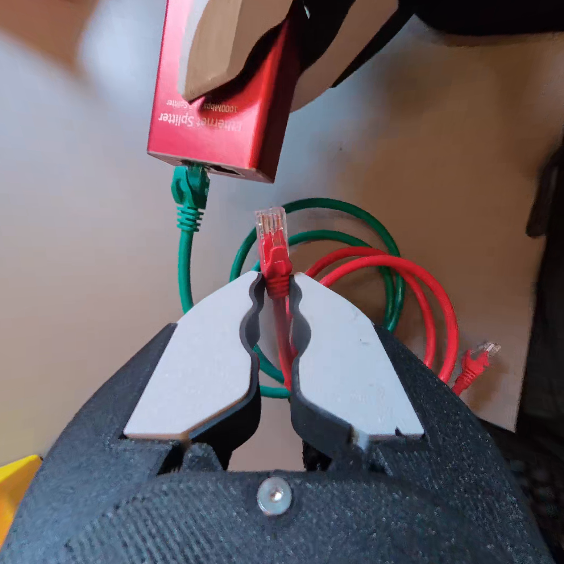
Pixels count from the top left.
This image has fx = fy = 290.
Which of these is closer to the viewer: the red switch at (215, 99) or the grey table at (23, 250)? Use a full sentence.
Of the red switch at (215, 99) and the grey table at (23, 250), nearest the camera position is the red switch.

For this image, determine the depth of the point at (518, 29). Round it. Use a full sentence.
From the look of it, the point at (518, 29) is 0.21 m from the camera.

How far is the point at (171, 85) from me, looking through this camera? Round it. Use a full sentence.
The distance from the camera to the point at (171, 85) is 0.12 m.

